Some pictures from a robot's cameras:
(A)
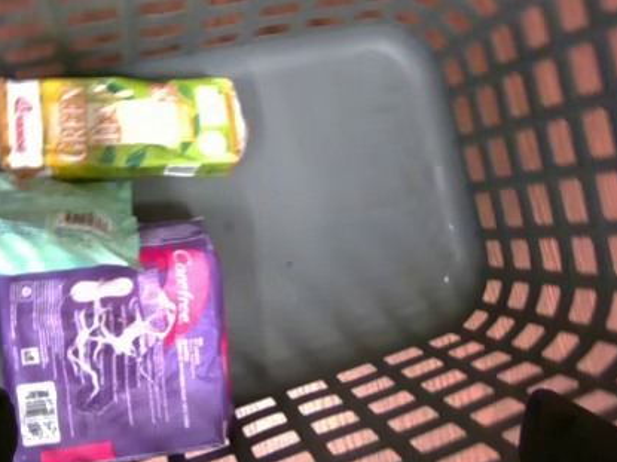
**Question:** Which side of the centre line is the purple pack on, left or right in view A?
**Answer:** left

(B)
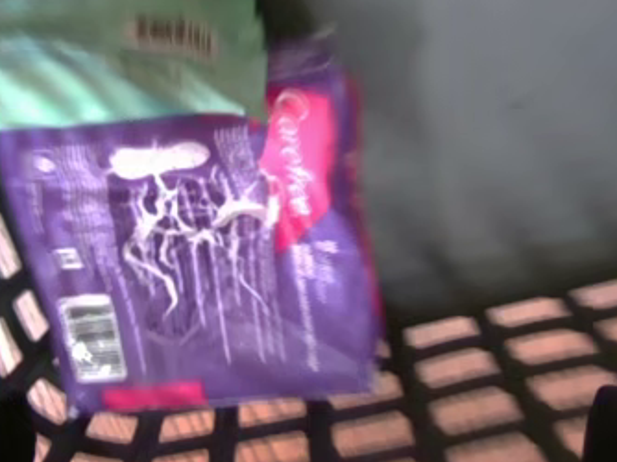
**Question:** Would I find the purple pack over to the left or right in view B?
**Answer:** left

